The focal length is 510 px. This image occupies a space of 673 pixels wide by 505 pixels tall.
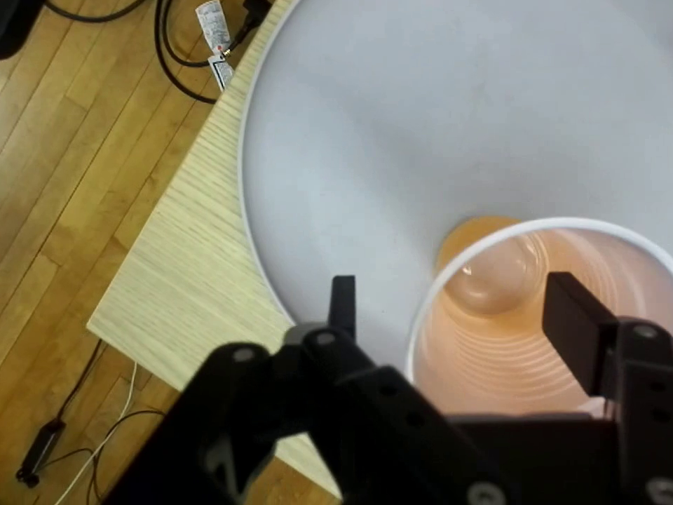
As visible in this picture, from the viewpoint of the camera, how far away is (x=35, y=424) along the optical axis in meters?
1.07

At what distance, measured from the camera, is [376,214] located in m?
0.28

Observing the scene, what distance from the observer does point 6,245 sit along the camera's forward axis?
104.0cm

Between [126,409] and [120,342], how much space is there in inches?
33.10

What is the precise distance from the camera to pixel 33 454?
103.8 centimetres

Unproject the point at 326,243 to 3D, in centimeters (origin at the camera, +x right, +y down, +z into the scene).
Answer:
(-0.5, -0.5, 28.0)

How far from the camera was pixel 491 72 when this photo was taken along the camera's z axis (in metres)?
0.26

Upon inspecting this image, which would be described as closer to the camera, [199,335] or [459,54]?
[459,54]

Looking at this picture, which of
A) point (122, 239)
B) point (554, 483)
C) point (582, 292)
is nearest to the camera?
point (554, 483)

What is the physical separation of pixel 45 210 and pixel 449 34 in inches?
38.66

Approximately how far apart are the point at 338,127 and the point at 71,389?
3.295 ft

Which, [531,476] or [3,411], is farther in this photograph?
[3,411]

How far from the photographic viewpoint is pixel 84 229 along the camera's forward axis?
1.01 m

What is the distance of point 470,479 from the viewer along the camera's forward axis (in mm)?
71

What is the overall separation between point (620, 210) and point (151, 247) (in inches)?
9.98

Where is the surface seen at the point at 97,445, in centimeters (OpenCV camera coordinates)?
(-48.2, 39.1, 106.2)

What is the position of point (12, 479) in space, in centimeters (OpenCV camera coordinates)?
(-67.3, 47.2, 109.7)

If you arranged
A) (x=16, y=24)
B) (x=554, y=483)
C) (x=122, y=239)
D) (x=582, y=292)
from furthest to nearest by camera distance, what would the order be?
1. (x=122, y=239)
2. (x=16, y=24)
3. (x=582, y=292)
4. (x=554, y=483)

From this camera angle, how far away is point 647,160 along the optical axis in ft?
0.84

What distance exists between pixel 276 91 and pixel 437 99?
0.09 m

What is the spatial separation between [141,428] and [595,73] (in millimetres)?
1046

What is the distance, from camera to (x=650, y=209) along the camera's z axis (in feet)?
0.85

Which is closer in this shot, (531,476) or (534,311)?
(531,476)
